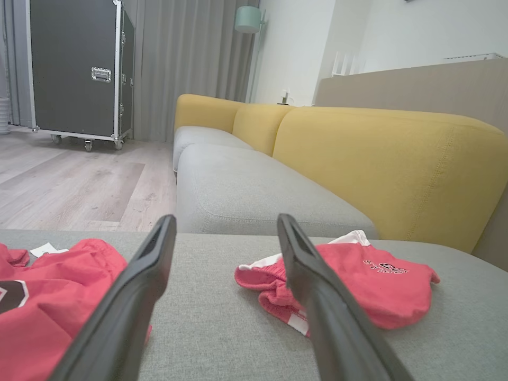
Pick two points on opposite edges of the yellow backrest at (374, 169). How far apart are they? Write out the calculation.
Real span ≈ 108.2 cm
Edges: (273, 154), (502, 190)
Span in pixels = sqrt((502 - 273)^2 + (190 - 154)^2) = 232 px
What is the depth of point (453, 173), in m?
0.664
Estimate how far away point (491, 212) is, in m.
0.740
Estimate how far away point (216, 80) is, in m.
3.372
